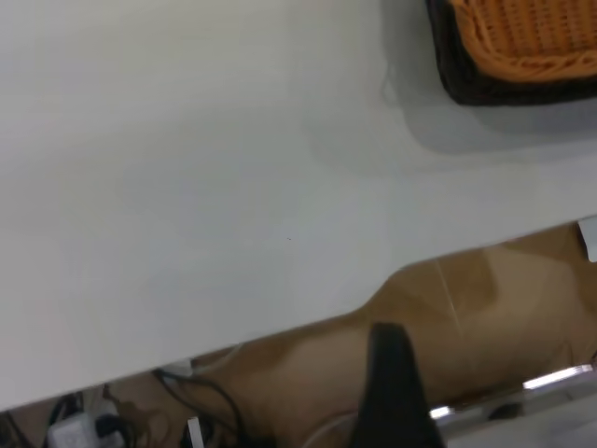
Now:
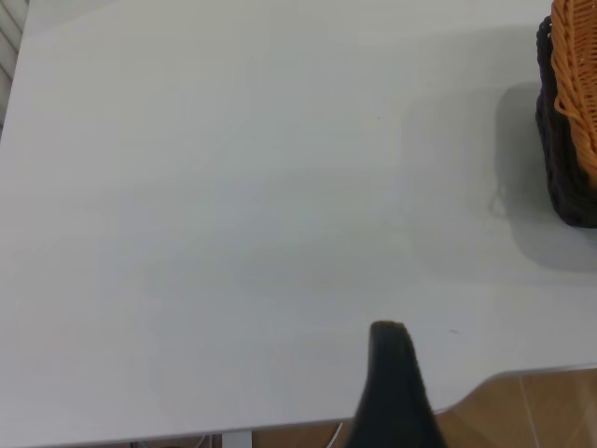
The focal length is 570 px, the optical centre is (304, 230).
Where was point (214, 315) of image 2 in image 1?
[111, 252]
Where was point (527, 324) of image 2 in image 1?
[424, 211]
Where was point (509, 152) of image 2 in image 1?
[396, 29]
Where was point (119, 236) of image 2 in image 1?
out of view
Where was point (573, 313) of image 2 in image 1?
[465, 193]
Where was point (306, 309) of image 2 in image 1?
[208, 230]
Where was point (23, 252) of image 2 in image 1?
out of view
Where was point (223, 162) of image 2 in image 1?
[86, 76]
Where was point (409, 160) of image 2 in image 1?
[294, 49]
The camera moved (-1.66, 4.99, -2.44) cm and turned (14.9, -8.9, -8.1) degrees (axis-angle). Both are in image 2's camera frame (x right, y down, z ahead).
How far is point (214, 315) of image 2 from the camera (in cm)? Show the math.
Same point in image 1: (111, 252)
Lens distortion: small
Corrected for the turn = (111, 252) rotated by (-14.9, 8.9, 8.1) degrees = (189, 379)
Shift in y = 379 − 315 = 64 px
Pixels from centre = 379 − 230 = 149 px
Depth = (focal length × move down − pixels from centre × move ahead) / shift = (570 × 4.99 − 149 × (-2.44)) / 64 = (2844.3 − (-363.56)) / 64 = 3207.86 / 64 = 50.1 cm
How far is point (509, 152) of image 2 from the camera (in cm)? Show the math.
Same point in image 1: (396, 29)
Lens distortion: small
Corrected for the turn = (396, 29) rotated by (-14.9, 8.9, 8.1) degrees = (500, 201)
Shift in y = 201 − 152 = 49 px
Pixels from centre = 201 − 230 = -29 px
Depth = (focal length × move down − pixels from centre × move ahead) / shift = (570 × 4.99 − (-29) × (-2.44)) / 49 = (2844.3 − 70.76) / 49 = 2773.54 / 49 = 56.6 cm
